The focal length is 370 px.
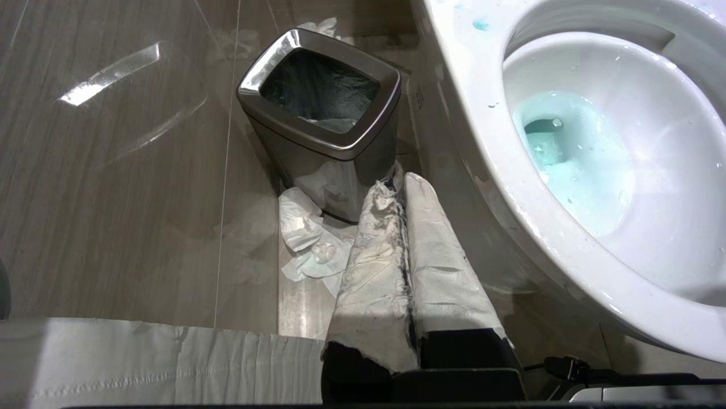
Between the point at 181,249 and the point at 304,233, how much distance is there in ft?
1.06

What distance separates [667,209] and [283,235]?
0.59m

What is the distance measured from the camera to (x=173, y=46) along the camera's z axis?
1.387 ft

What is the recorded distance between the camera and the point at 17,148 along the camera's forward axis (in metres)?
0.23

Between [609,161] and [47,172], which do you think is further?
[609,161]

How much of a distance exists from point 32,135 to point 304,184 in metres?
0.45

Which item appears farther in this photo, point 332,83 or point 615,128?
point 332,83

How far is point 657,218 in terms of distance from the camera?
1.417 feet

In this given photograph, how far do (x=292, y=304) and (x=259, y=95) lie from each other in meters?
0.38

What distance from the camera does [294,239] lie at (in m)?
0.71

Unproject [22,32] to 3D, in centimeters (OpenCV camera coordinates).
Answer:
(-22.7, -11.4, 24.2)

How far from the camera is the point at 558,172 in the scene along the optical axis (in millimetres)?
527

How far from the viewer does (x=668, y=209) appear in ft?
1.42

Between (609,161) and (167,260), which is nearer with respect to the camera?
(167,260)

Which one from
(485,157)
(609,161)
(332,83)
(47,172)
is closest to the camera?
(47,172)

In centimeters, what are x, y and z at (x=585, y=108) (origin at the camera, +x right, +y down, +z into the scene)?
(31.7, -14.4, 53.8)

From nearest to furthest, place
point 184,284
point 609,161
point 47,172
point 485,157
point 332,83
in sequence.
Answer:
point 47,172 → point 485,157 → point 184,284 → point 609,161 → point 332,83

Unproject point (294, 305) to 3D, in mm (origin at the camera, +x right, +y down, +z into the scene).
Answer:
(-137, 185, 699)

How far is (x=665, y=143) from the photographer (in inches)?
18.53

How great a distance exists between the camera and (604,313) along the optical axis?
28.8cm

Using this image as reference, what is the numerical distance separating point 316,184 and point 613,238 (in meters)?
0.44

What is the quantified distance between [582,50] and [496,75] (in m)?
0.27

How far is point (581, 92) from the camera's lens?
54.1 centimetres
